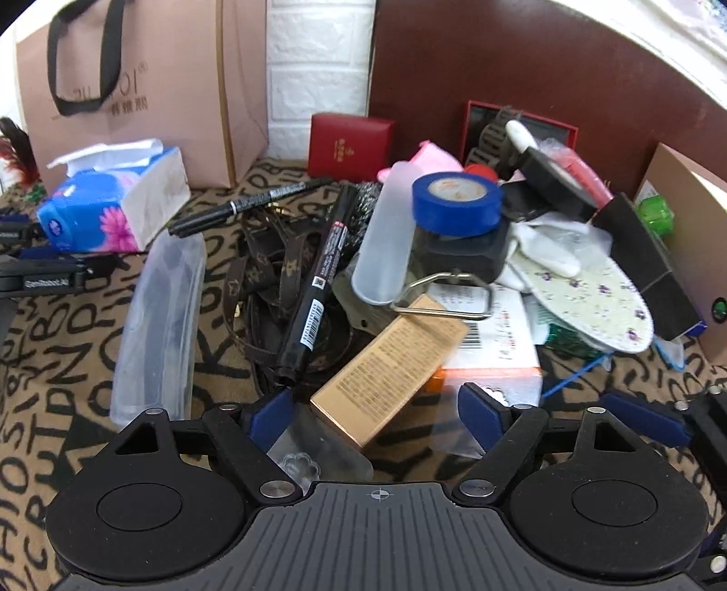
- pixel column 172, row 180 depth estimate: 26 centimetres.
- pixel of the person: Not in view.
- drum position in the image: Drum not visible.
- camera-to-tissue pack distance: 19 centimetres.
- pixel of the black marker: column 313, row 291
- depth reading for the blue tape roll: 19 centimetres.
